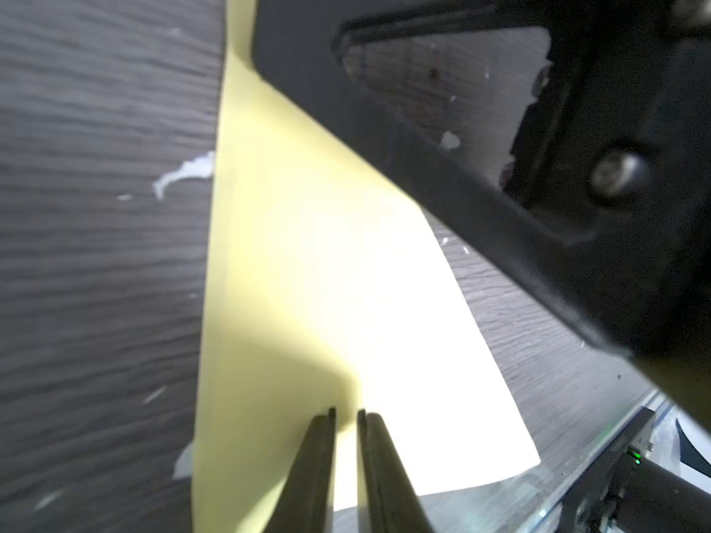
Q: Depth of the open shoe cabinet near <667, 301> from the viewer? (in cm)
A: Not visible
Q: Using depth, how far is the surface at <127, 344> from the paper near <320, 295>? (in cm)
A: 4.3cm
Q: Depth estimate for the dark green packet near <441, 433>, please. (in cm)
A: Dark green packet not visible
